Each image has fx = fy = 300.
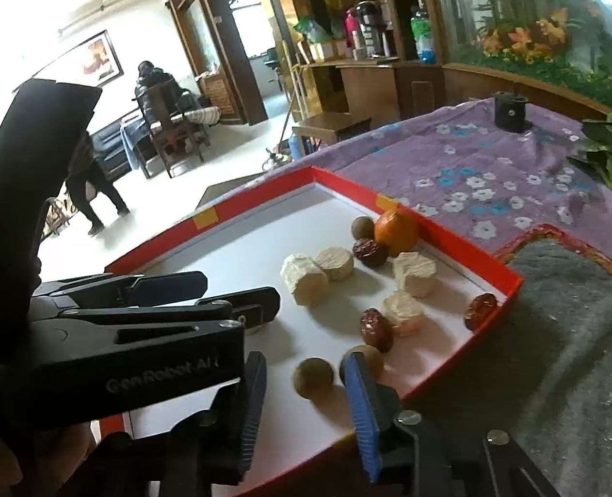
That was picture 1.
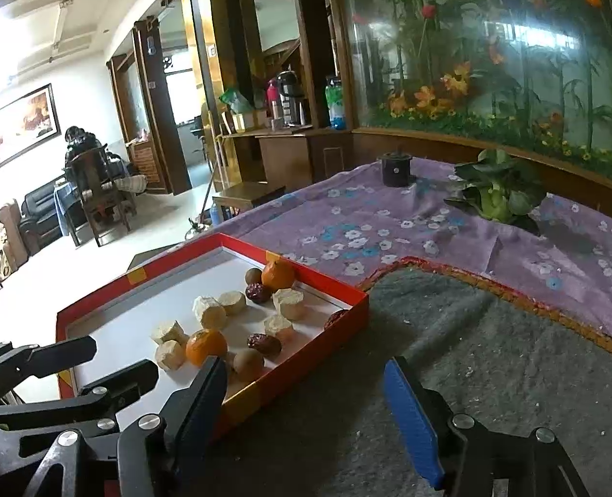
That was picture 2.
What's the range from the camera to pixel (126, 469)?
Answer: 1.9 inches
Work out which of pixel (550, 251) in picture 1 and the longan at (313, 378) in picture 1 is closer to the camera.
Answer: the longan at (313, 378) in picture 1
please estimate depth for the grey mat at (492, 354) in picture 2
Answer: 8.0 inches
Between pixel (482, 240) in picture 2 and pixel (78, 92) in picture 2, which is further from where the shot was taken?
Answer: pixel (78, 92) in picture 2
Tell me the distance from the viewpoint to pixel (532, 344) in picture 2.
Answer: 7.8 inches
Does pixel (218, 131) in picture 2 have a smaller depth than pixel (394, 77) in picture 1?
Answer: no
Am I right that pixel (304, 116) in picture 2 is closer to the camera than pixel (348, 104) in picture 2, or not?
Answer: no
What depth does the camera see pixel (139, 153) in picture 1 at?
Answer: 111.8 inches
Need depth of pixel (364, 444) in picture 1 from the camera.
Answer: 2.8 inches
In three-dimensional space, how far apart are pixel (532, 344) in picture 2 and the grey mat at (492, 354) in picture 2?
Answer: 1.8 inches
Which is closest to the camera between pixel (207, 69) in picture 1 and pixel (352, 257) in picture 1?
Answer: pixel (352, 257) in picture 1
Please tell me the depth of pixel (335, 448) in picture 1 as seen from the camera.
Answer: 4.2 inches
